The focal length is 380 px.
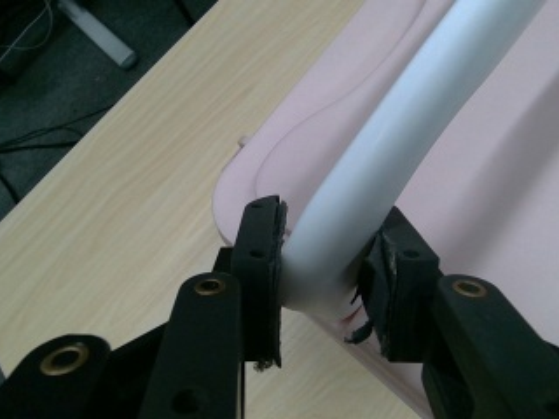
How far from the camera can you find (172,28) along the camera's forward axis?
133.1cm

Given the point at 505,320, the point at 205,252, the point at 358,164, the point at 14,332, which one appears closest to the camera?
the point at 505,320

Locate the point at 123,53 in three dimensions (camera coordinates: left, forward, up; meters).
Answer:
(0.537, 1.308, 0.538)

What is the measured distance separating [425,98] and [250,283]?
0.194 ft

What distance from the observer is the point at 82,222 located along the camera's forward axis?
367mm

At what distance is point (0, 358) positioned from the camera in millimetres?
345

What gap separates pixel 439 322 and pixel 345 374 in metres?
0.216

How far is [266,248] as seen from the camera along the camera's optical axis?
8.2 cm

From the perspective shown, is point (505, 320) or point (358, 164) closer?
point (505, 320)

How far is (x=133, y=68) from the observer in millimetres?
1317

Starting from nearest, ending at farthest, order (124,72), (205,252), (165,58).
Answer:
1. (205,252)
2. (165,58)
3. (124,72)

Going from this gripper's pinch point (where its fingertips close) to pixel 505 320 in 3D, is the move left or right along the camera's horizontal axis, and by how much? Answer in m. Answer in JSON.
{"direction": "right", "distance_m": 0.026}

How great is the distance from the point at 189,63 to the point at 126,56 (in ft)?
3.487

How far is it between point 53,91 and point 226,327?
5.316ft

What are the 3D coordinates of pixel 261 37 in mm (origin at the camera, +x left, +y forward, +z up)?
(18, 379, 172)

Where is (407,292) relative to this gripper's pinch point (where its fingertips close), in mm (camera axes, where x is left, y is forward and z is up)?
(-15, -36, -10)

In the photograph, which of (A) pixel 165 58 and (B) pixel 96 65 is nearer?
(A) pixel 165 58

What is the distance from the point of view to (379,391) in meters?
0.255

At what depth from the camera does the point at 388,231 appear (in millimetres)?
90

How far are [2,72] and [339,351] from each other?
1.464 metres

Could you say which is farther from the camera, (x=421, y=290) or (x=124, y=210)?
(x=124, y=210)

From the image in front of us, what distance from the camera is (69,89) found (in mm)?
1368

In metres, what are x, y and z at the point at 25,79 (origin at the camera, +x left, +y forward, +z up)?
(0.968, 1.452, 0.497)

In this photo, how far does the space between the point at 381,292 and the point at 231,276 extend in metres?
0.034

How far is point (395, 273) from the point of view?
3.06 inches

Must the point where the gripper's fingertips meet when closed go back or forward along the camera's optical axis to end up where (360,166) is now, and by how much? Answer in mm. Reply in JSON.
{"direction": "back", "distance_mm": 23}

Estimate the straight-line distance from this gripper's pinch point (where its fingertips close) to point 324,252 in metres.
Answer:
0.023
